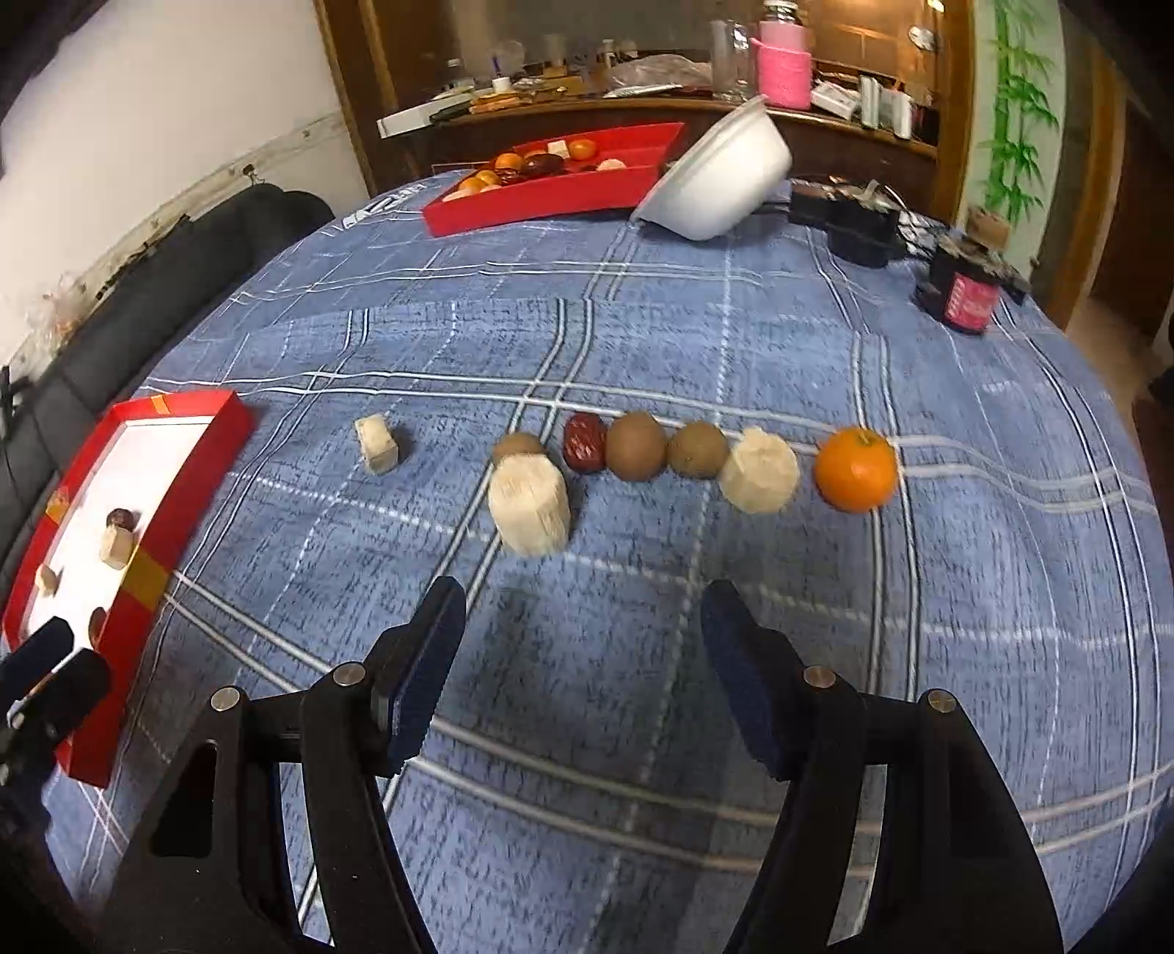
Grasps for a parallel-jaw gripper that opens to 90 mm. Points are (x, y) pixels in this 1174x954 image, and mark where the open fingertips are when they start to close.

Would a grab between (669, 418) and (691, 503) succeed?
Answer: Yes

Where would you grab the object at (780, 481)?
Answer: [[671, 403], [690, 531]]

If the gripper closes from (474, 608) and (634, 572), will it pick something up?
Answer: No

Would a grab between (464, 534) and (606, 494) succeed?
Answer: Yes

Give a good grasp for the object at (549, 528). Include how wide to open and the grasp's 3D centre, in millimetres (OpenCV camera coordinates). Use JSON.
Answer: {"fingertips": [[474, 515], [602, 514]], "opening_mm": 47, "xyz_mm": [-16, 13, 160]}

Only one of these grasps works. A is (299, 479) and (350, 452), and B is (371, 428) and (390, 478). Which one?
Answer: B

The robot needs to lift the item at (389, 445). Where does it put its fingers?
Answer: [[348, 465], [421, 435]]

